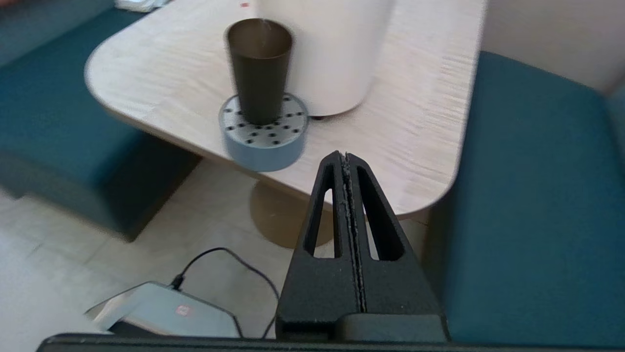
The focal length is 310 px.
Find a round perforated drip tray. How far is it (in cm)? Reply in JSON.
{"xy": [265, 147], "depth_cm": 40.5}
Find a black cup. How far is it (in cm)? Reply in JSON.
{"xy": [259, 38], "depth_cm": 38.1}
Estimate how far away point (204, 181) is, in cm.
128.4
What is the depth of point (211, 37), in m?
0.641
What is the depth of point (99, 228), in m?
1.089
